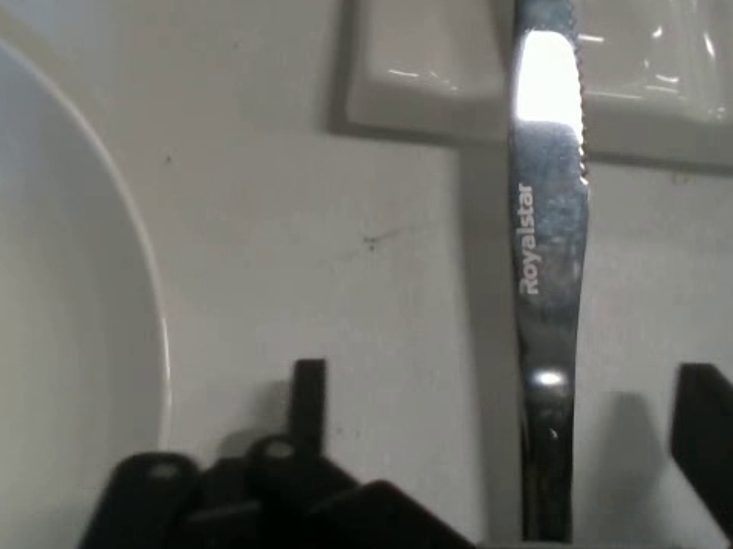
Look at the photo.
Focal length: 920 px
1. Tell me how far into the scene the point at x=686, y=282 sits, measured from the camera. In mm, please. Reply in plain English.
From the lens, the point at x=686, y=282 is about 220 mm away.
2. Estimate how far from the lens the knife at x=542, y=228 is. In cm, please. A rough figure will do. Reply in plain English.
The camera is separated from the knife at x=542, y=228 by 20 cm.
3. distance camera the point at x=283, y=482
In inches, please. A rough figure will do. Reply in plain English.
From where the picture was taken, the point at x=283, y=482 is about 5 in away.
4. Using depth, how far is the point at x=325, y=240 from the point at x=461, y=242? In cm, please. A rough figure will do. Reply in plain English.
The direct distance between the point at x=325, y=240 and the point at x=461, y=242 works out to 3 cm.
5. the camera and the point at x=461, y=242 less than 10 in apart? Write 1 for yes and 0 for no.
1
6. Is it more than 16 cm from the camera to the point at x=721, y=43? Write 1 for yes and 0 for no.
1
